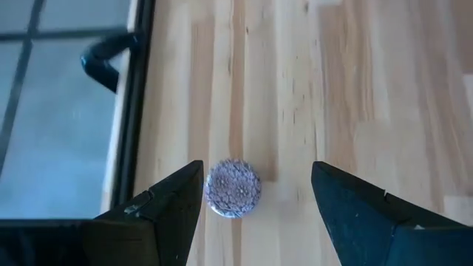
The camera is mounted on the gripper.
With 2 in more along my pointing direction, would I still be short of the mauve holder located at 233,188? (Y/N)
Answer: Y
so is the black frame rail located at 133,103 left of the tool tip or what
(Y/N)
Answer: Y
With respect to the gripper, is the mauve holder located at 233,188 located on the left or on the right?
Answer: left
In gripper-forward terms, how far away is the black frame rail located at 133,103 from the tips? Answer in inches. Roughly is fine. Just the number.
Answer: 9
